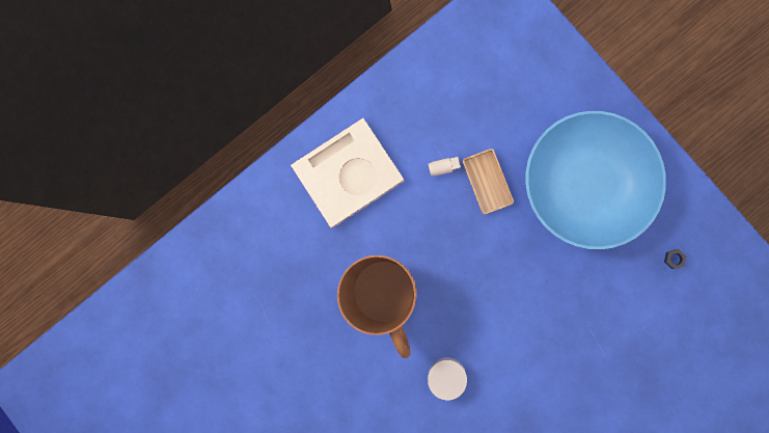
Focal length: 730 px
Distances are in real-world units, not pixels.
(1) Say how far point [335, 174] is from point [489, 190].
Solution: 17.1 centimetres
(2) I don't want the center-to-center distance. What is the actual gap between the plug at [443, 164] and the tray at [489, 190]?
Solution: 0.4 centimetres
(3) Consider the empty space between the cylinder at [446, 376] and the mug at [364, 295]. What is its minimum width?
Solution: 3.3 centimetres
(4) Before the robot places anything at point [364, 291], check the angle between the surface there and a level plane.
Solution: 0°
